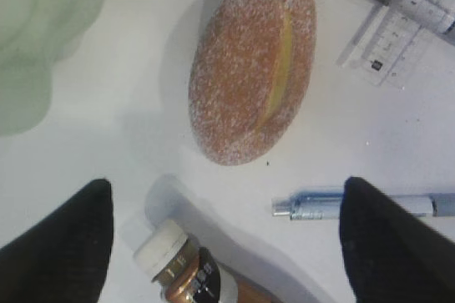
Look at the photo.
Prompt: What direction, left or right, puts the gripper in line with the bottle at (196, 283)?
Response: Confirmed: left.

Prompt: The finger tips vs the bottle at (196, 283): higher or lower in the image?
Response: The finger tips are higher in the image.

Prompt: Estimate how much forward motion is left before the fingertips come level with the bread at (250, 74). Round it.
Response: About 0.09 m along the axis.

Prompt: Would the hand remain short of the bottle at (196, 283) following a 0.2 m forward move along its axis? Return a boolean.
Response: false

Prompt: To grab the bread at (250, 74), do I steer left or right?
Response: The answer is right.

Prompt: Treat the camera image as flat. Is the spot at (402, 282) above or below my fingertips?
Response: In the camera image, the spot at (402, 282) is below the fingertips.

